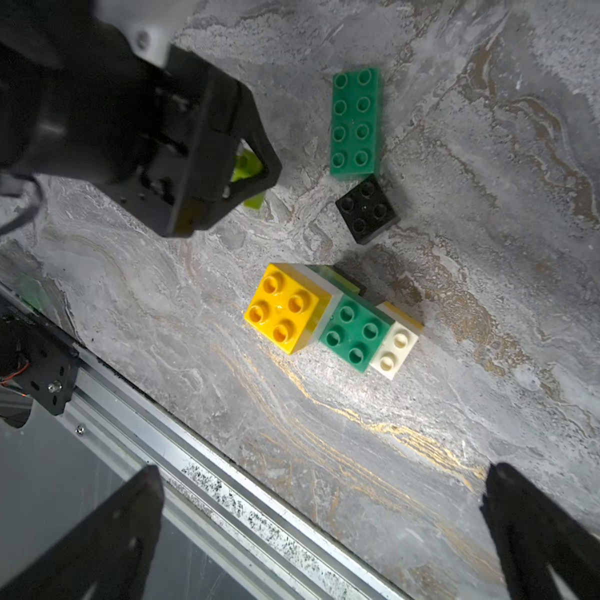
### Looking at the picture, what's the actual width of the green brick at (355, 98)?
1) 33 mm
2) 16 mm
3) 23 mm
1

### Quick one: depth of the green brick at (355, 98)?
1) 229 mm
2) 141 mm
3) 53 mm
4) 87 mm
1

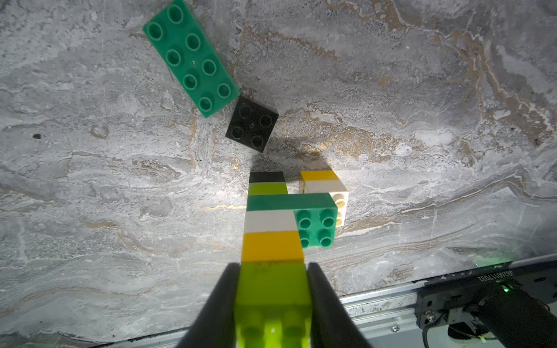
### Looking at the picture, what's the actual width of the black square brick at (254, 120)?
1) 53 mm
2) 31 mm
2

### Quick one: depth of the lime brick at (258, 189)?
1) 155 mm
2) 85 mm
1

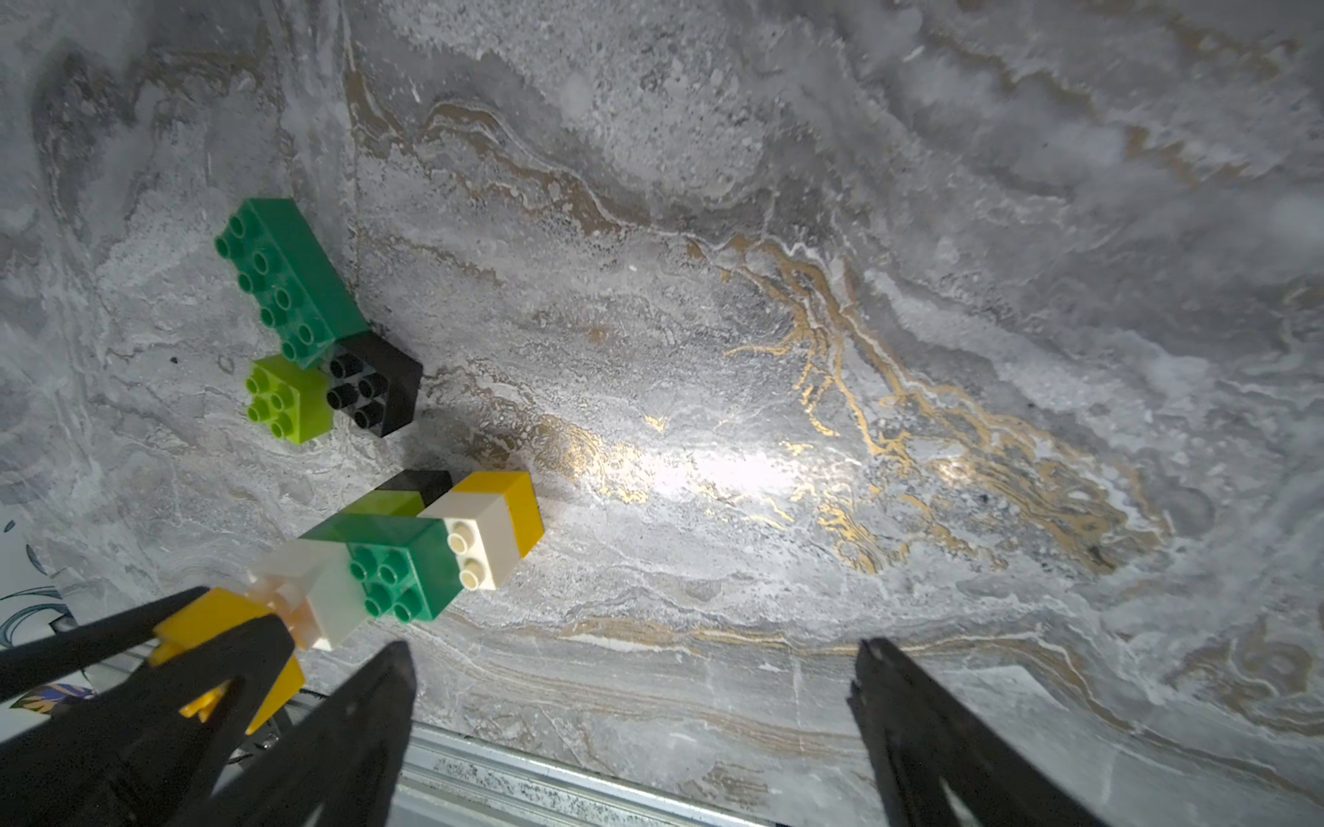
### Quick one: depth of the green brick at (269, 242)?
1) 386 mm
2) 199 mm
2

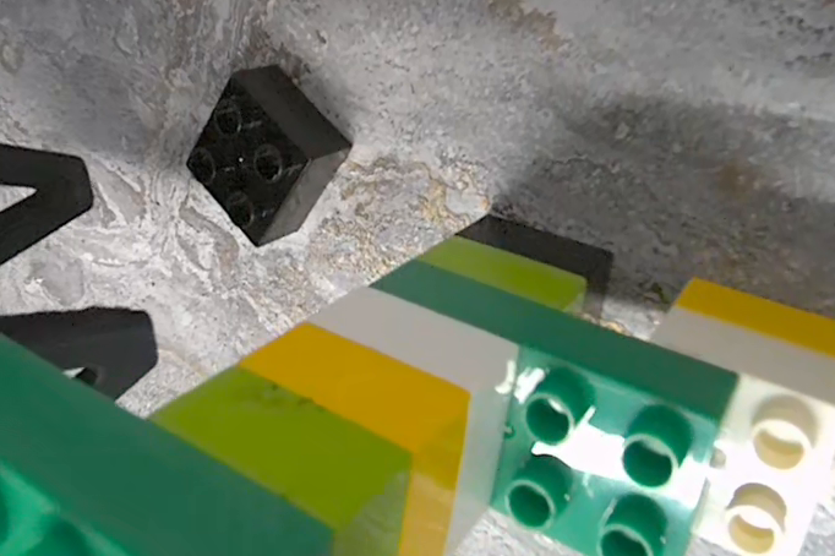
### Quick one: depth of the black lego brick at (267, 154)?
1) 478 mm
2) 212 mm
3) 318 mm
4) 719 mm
2

